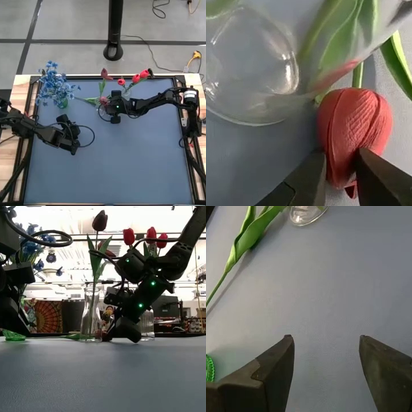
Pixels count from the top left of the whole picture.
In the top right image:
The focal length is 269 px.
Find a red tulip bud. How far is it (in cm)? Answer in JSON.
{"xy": [353, 131], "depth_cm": 10.5}
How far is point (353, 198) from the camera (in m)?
0.124
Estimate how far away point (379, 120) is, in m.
0.108
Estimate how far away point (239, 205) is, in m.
0.098
